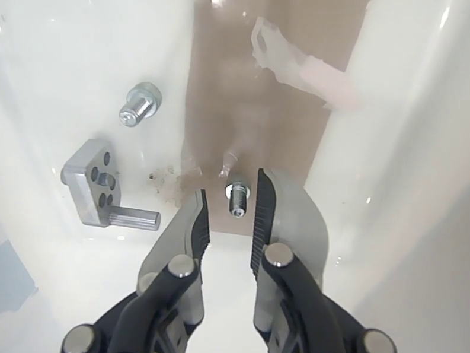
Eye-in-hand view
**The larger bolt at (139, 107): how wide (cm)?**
1.3

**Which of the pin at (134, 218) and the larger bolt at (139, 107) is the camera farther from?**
pin

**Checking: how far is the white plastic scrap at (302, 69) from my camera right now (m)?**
0.107

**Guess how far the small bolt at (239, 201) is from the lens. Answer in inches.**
5.3

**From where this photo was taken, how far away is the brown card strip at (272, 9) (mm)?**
95

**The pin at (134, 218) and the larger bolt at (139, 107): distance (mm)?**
60

